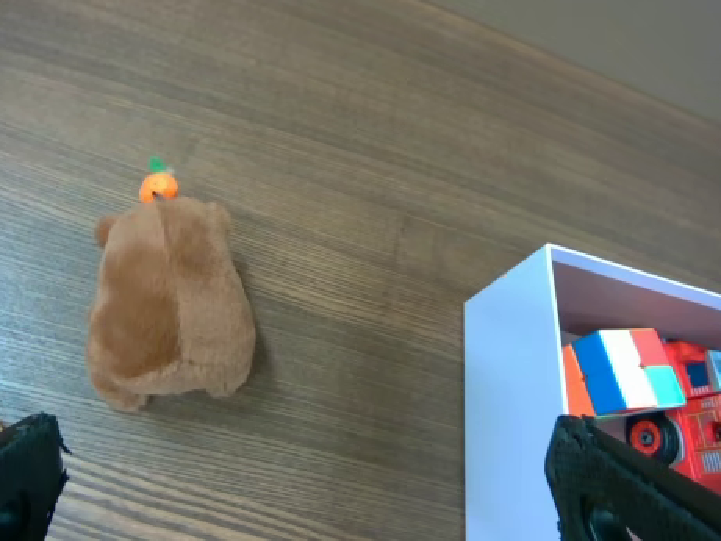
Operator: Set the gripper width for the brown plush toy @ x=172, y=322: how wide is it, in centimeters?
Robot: I'd say 6.7 cm.
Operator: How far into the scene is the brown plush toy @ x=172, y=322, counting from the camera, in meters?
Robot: 0.218 m, roughly.
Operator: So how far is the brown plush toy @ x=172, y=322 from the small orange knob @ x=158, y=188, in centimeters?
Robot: That's roughly 9.7 cm.
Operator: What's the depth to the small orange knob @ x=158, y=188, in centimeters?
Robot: Maybe 28.3 cm.
